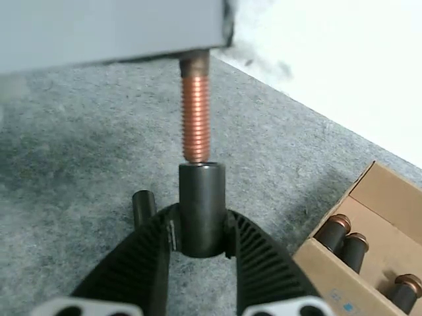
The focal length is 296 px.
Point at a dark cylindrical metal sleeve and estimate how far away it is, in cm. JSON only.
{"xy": [201, 187], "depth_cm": 10.5}
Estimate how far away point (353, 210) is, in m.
0.308
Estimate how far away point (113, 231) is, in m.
0.221
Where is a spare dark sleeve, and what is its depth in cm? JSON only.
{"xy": [143, 206], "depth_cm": 22.9}
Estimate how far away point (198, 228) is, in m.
0.105
